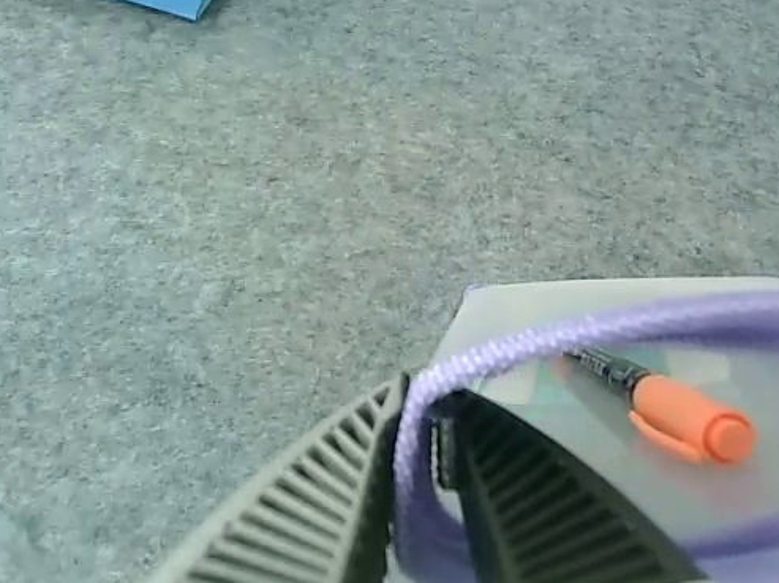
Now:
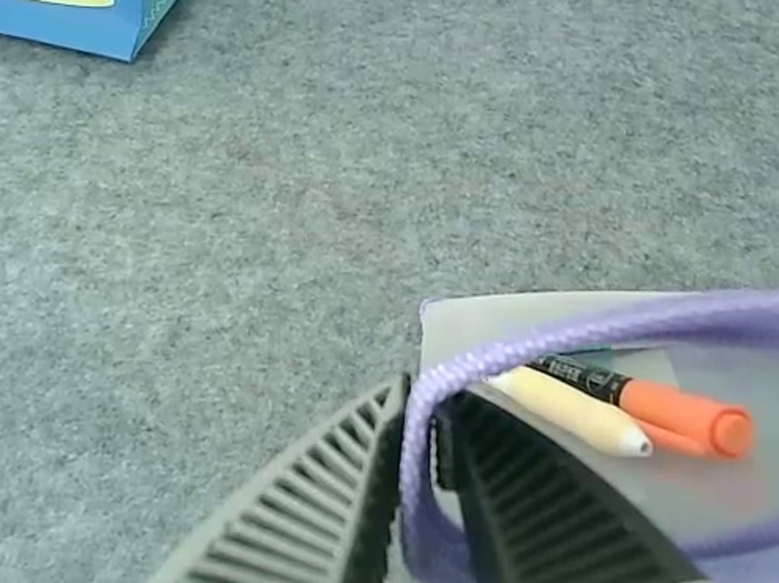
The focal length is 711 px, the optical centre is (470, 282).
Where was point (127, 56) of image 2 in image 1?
[192, 14]
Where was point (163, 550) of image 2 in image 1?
[208, 503]
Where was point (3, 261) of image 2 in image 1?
[66, 211]
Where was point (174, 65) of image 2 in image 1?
[237, 26]
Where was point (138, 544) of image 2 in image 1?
[185, 494]
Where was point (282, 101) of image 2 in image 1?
[342, 69]
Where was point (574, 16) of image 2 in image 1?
[640, 0]
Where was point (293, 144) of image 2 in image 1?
[351, 113]
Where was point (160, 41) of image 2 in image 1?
[224, 1]
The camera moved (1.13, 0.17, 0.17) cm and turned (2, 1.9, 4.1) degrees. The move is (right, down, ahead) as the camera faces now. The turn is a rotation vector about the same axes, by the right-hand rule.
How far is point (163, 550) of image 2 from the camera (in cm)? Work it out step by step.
In image 1: (208, 503)
Lens distortion: small
Corrected for the turn = (208, 503) rotated by (-2, -1.9, -4.1) degrees = (195, 553)
Shift in x = 195 − 163 = 32 px
Pixels from centre = 195 − 470 = -275 px
Depth = (focal length × move right − pixels from centre × move ahead) ÷ shift = (711 × 1.13 − (-275) × 0.17) ÷ 32 = (803.43 − (-46.75)) ÷ 32 = 850.18 ÷ 32 = 26.6 cm
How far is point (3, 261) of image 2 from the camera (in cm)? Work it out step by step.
In image 1: (66, 211)
Lens distortion: small
Corrected for the turn = (66, 211) rotated by (-2, -1.9, -4.1) degrees = (32, 265)
Shift in x = 32 − 3 = 29 px
Pixels from centre = 32 − 470 = -438 px
Depth = (focal length × move right − pixels from centre × move ahead) ÷ shift = (711 × 1.13 − (-438) × 0.17) ÷ 29 = (803.43 − (-74.46)) ÷ 29 = 877.89 ÷ 29 = 30.3 cm
